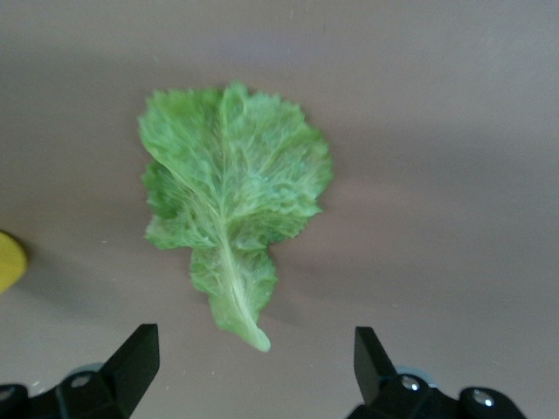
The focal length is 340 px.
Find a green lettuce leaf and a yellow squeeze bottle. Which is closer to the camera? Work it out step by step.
Green lettuce leaf: at (231, 200), depth ≈ 20.0 cm
Yellow squeeze bottle: at (10, 260), depth ≈ 23.5 cm
Depths: 20.0 < 23.5
Closer to the camera: green lettuce leaf
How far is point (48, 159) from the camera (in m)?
0.218
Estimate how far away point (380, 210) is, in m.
0.224
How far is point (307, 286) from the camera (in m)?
0.252
